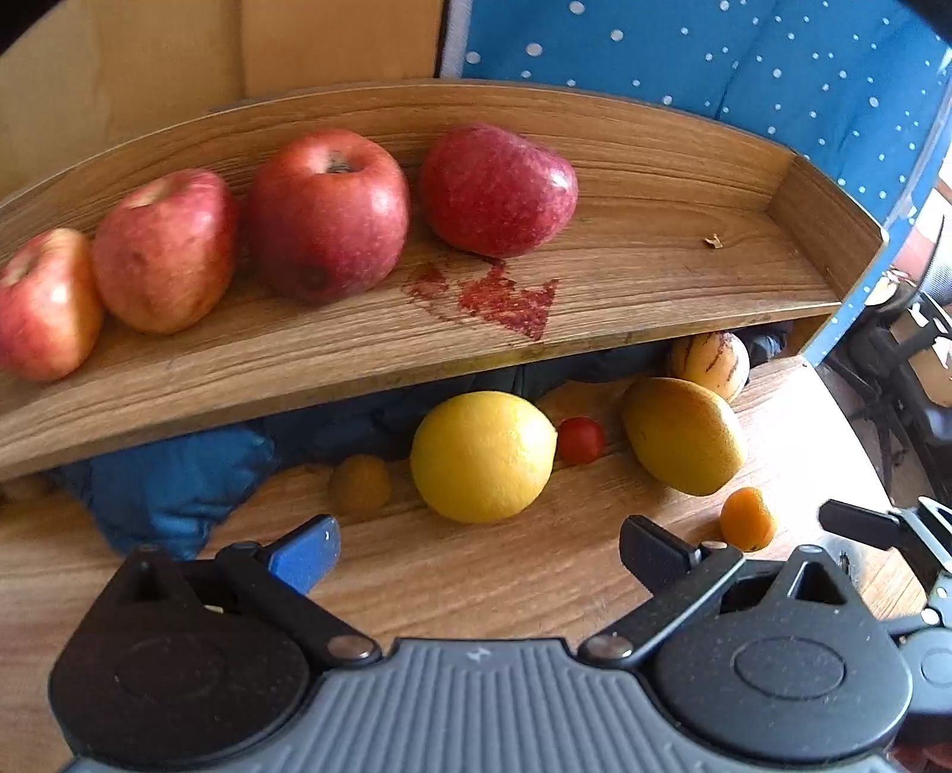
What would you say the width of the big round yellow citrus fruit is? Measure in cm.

6

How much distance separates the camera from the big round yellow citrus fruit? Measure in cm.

17

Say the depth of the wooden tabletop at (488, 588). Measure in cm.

18

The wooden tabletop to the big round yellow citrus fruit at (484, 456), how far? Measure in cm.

6

